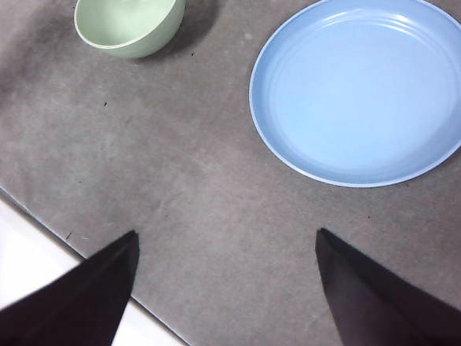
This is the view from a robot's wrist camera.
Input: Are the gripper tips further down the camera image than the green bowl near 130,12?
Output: Yes.
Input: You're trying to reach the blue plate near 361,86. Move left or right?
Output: Going by the photo, right.
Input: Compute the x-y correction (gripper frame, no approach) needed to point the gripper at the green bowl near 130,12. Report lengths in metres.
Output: It's 0.121 metres to the left and 0.078 metres up.
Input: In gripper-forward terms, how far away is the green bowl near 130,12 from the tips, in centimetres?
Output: 37.8 centimetres forward.
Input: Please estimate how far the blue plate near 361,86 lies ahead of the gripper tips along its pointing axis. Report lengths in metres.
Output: The blue plate near 361,86 is 0.242 metres ahead.
